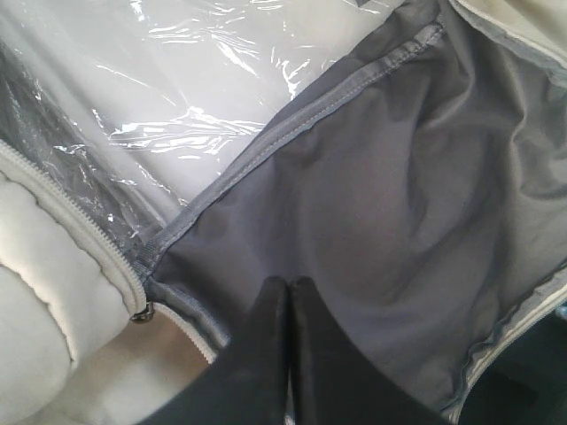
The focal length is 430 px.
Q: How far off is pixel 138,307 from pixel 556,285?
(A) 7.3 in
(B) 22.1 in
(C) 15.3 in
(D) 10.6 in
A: D
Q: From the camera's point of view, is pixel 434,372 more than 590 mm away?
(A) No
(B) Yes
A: A
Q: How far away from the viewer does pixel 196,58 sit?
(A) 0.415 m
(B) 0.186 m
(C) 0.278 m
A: C
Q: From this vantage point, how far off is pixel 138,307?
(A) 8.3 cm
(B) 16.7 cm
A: B
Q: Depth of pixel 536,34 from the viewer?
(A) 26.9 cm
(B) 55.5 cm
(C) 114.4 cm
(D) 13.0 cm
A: A
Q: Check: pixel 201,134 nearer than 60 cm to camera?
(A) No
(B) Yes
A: B
